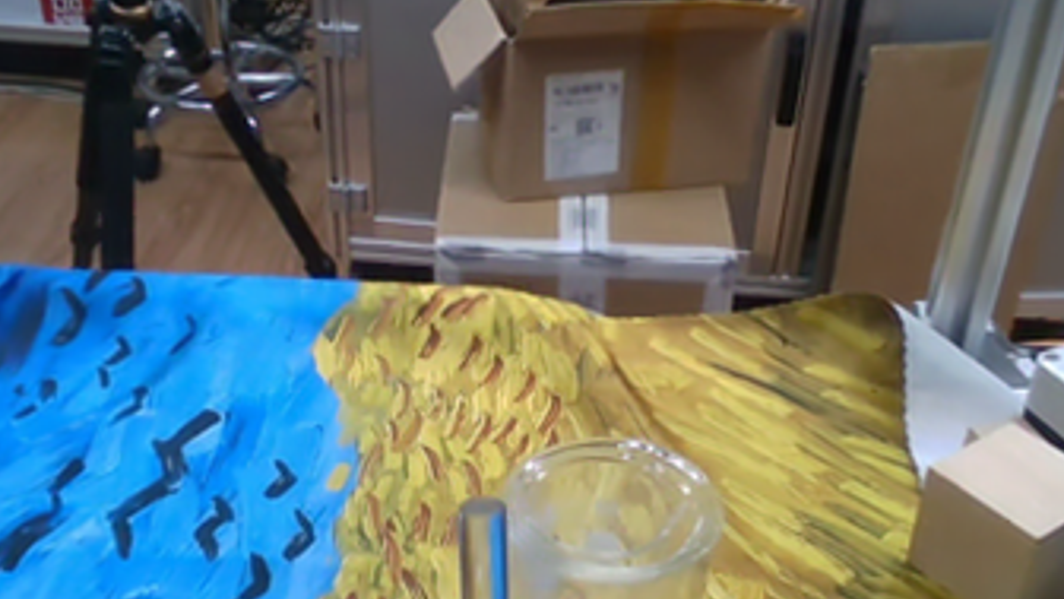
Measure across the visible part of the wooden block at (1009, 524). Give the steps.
Actual span ≈ 7.9 cm
Edge pixels: (961, 597), (1059, 450)
Span in the image = √((1059 − 961)² + (597 − 450)²) = 177 px
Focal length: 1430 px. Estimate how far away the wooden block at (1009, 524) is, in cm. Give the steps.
Distance from the camera = focal length × actual span ÷ span in the image = 1430 × 7.9 ÷ 177 = 63.8 cm
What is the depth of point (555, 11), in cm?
171.4
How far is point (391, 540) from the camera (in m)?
0.679
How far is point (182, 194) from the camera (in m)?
2.697
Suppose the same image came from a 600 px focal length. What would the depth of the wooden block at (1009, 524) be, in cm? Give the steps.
Distance from the camera = focal length × actual span ÷ span in the image = 600 × 7.9 ÷ 177 = 26.8 cm
